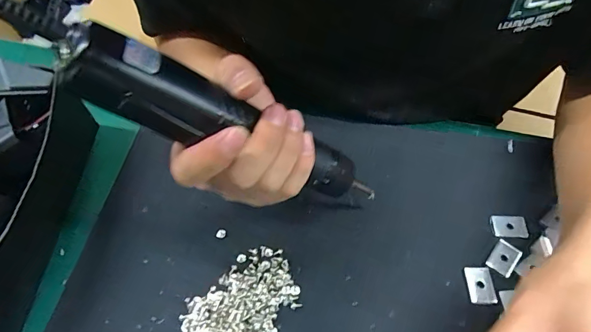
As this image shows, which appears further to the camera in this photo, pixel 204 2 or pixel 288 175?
pixel 204 2

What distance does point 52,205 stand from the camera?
36.1 cm

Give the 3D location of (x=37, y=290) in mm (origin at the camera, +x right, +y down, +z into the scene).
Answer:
(-216, 104, 325)

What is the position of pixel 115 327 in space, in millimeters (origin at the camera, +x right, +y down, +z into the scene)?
(-142, 128, 306)

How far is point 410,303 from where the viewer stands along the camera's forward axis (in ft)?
1.04

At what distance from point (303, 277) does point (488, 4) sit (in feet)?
0.81

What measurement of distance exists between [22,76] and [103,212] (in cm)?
13.9

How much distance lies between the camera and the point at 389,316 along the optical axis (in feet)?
1.02

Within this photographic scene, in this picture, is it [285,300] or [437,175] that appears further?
[437,175]

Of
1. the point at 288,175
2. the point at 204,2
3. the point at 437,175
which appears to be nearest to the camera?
the point at 288,175

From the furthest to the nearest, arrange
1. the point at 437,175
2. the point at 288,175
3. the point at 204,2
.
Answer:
the point at 437,175, the point at 204,2, the point at 288,175

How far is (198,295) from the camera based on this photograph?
317mm

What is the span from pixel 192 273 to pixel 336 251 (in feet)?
0.41

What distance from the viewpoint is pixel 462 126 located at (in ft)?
1.34

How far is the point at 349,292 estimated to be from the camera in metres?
0.32

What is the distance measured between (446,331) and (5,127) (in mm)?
383

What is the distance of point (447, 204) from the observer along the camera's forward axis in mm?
361

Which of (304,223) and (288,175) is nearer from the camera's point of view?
(288,175)

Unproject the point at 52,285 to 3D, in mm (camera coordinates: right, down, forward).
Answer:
(-204, 100, 326)

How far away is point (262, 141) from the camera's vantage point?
0.22 metres

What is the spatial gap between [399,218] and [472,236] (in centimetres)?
6.4

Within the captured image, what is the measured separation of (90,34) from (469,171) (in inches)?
13.51

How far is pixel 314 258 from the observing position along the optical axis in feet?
1.09
